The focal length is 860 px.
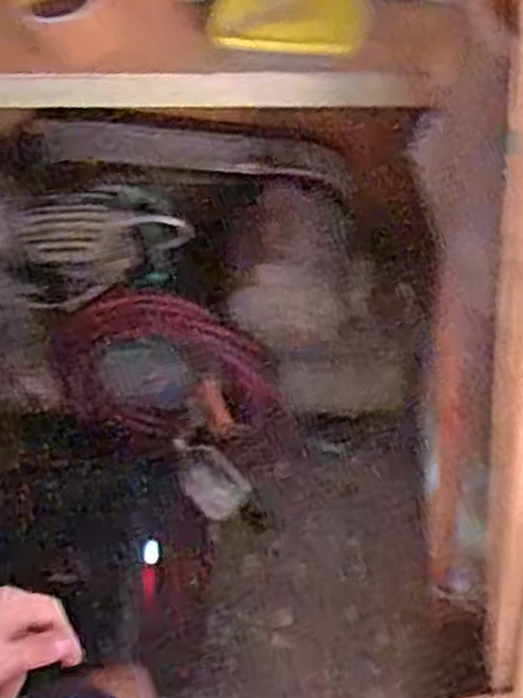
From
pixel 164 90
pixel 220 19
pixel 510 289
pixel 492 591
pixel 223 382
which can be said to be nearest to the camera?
pixel 510 289

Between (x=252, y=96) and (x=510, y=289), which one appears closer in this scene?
(x=510, y=289)

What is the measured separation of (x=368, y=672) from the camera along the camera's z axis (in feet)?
4.511

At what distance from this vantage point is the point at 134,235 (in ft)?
3.737

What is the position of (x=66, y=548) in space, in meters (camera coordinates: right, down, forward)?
(-0.269, 0.271, 1.338)

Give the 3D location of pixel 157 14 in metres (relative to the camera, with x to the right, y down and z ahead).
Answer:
(-0.102, -0.325, 0.819)

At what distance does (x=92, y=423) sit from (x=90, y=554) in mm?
182

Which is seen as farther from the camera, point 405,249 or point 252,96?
point 405,249

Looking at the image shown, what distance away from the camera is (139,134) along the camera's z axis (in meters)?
1.168

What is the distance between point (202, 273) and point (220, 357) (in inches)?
5.28

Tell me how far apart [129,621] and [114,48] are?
32.81 inches

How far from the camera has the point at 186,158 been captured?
1.179 metres

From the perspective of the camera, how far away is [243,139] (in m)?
1.153

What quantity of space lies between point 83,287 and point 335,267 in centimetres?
33.9

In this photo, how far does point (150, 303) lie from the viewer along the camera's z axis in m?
1.211

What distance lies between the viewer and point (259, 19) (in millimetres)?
783

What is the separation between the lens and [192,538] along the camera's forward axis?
1339 mm

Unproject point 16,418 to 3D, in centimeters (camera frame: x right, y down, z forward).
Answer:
(-34.3, 8.9, 131.9)

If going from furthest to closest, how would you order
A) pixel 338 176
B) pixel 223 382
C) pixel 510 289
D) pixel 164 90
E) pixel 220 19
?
pixel 223 382 → pixel 338 176 → pixel 164 90 → pixel 220 19 → pixel 510 289

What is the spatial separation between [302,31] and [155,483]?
763 mm

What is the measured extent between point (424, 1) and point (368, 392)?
0.622 m

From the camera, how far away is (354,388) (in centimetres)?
126.2
